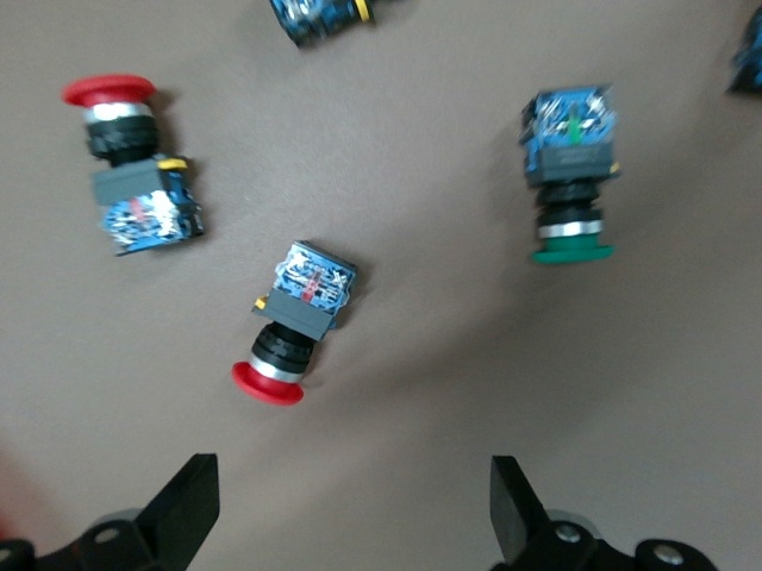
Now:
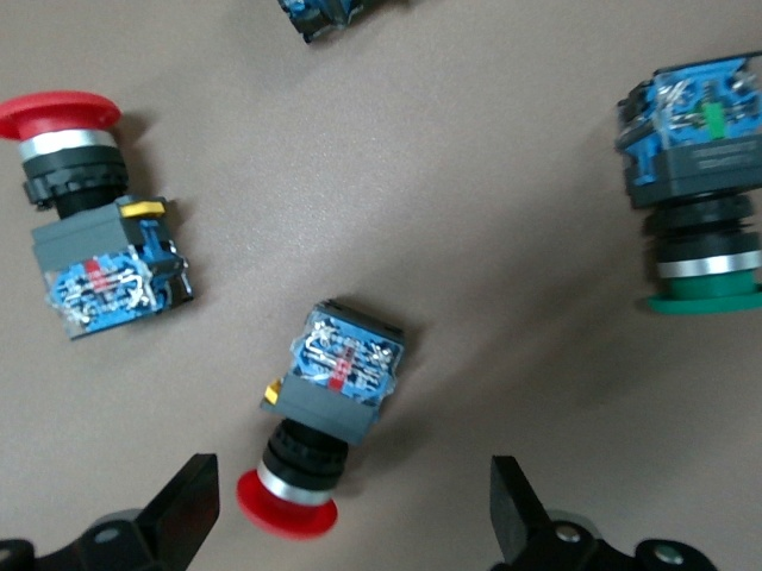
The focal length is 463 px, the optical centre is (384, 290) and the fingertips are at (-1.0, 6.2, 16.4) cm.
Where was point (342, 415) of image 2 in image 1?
[310, 319]
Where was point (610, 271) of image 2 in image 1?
[509, 232]
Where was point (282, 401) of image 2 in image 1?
[268, 307]
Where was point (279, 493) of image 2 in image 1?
[264, 372]
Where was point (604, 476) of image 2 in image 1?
[498, 381]
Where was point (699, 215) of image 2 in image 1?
[561, 195]
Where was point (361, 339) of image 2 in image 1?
[326, 266]
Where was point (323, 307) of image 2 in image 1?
[300, 243]
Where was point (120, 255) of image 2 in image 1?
[154, 197]
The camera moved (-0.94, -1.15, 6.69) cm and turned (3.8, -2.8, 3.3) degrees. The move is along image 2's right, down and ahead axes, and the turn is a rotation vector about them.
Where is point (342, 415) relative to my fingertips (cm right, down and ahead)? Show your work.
In image 1: (310, 319)
Lens distortion: small
Corrected for the turn = (310, 319) rotated by (-3.8, 2.8, -3.3) degrees = (335, 353)
Parallax in y = 353 - 415 = -62 px
Pixels from centre = 353 - 290 = 63 px
Depth = (focal length × move down - pixels from centre × move ahead) / parallax = (463 × (-1.15) - 63 × 6.69) / (-62) = (-532.45 - 421.47) / (-62) = -953.92 / (-62) = 15.4 cm
Right of the camera = (x - centre x) × depth / focal length = (342 - 384) × 15.4 / 463 = -1.4 cm
Down from the camera = (y - centre y) × depth / focal length = (415 - 290) × 15.4 / 463 = 4.2 cm
From the fingertips = (right, down, depth) - fingertips = (-1.4, 4.2, 15.4) - (-1.0, 6.2, 16.4) = (-0.4, -2.0, -1.0) cm
Between the fingers? no
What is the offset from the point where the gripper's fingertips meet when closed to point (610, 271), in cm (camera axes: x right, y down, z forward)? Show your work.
In image 1: (509, 232)
Lens distortion: small
Corrected for the turn = (509, 232) rotated by (-3.8, 2.8, -3.3) degrees = (530, 255)
Parallax in x = 530 - 610 = -80 px
Pixels from centre = 530 - 384 = 146 px
Depth = (focal length × move right - pixels from centre × move ahead) / parallax = (463 × (-0.94) - 146 × 6.69) / (-80) = (-435.22 - 976.74) / (-80) = -1411.96 / (-80) = 17.6 cm
Right of the camera = (x - centre x) × depth / focal length = (610 - 384) × 17.6 / 463 = 8.6 cm
Down from the camera = (y - centre y) × depth / focal length = (271 - 290) × 17.6 / 463 = -0.7 cm
From the fingertips = (right, down, depth) - fingertips = (8.6, -0.7, 17.6) - (-1.0, 6.2, 16.4) = (9.6, -6.9, 1.2) cm
Between the fingers? no
